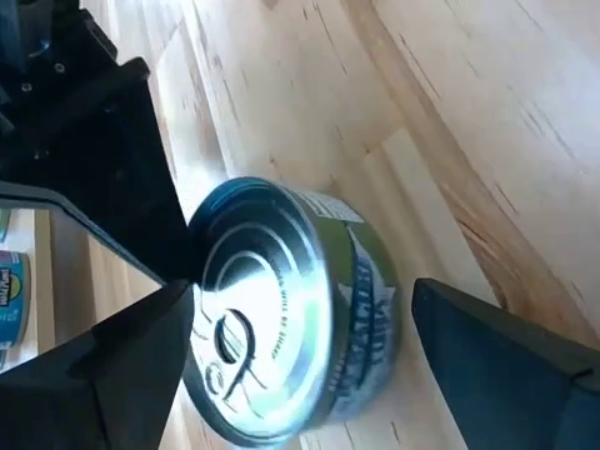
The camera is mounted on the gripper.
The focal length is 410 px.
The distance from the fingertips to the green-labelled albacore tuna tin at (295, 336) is 1.1 centimeters.
